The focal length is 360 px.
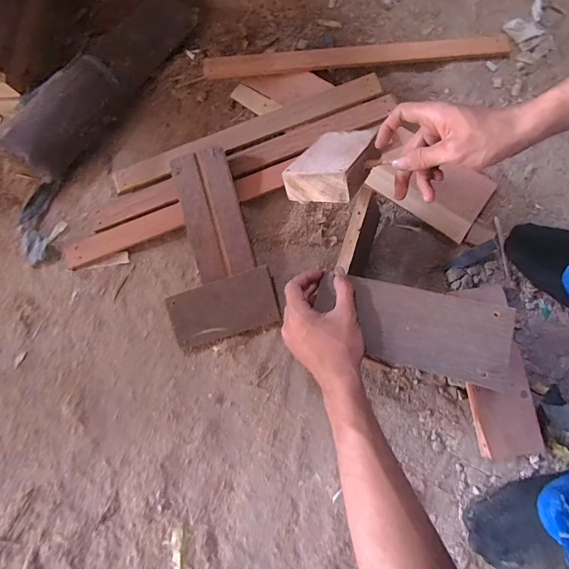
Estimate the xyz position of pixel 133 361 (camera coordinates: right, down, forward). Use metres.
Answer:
(-0.206, 0.103, 0.540)

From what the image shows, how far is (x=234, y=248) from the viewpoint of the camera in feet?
1.717

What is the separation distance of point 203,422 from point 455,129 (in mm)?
471

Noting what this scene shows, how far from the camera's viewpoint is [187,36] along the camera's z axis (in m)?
0.621

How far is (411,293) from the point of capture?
1.280 ft

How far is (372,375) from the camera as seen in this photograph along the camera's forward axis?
50.5cm

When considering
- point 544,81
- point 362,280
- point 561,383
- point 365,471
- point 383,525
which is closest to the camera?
point 383,525

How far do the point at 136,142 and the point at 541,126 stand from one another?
574 millimetres

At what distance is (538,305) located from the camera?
49.3cm

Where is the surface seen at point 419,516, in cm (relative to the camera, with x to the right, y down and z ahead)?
(9.7, 16.2, 26.6)

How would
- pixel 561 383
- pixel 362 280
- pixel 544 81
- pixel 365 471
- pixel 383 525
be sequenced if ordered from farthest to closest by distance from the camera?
pixel 544 81 → pixel 561 383 → pixel 362 280 → pixel 365 471 → pixel 383 525

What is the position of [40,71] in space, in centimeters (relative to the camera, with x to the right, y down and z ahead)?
(-44.7, -39.8, 67.1)

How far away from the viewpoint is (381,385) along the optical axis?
50.0cm

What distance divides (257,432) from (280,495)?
80mm

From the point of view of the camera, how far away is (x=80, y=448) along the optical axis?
0.538 m

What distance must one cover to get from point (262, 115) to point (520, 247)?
45.1 centimetres

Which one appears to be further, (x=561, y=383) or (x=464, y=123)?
(x=561, y=383)

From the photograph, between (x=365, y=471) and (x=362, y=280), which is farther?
(x=362, y=280)

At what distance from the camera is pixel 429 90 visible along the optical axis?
55.7 cm

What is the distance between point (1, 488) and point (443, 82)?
0.871 meters

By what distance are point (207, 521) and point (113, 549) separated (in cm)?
11.9

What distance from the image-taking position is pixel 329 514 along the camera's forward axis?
0.488 meters

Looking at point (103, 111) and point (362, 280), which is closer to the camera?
point (362, 280)
